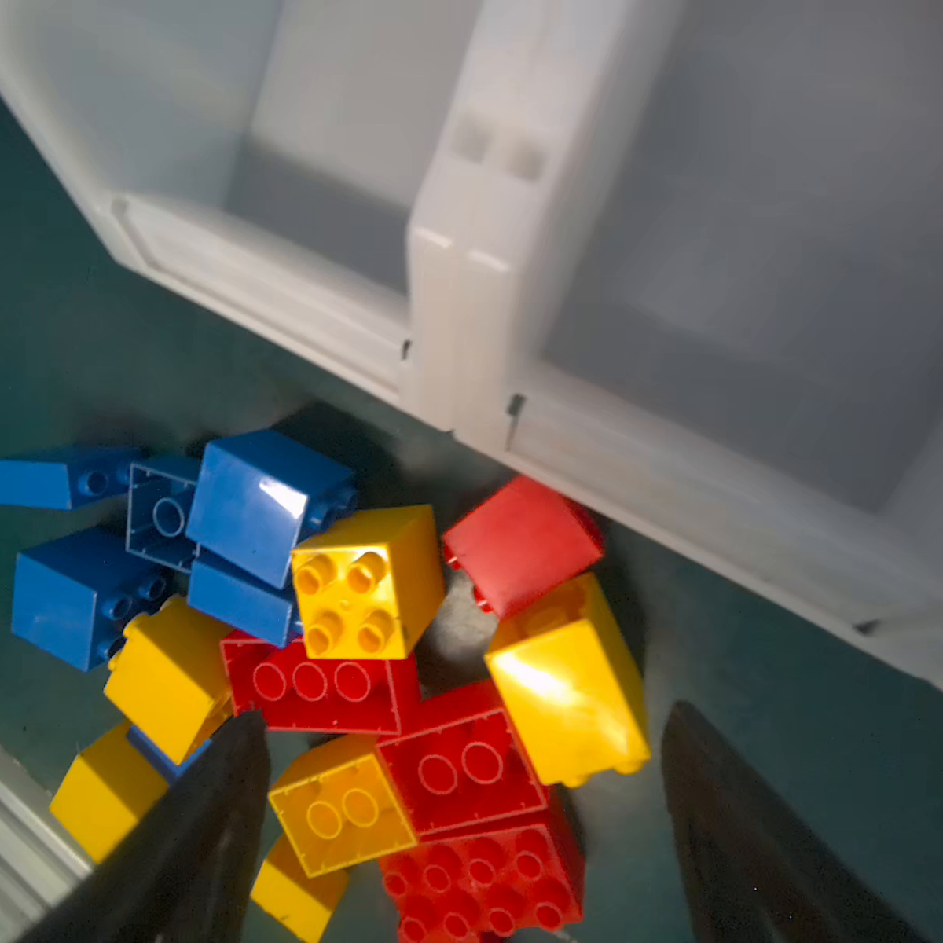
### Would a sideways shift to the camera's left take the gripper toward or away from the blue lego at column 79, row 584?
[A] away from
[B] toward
[B] toward

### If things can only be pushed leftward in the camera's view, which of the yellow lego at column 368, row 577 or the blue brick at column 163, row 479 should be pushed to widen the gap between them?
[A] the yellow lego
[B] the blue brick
[B] the blue brick

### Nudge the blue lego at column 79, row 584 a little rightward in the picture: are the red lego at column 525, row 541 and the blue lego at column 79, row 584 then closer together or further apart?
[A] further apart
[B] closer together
[B] closer together

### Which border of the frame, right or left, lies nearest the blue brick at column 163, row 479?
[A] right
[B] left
[B] left

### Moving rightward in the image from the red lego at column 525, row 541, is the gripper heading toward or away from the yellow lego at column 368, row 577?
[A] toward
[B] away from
[B] away from

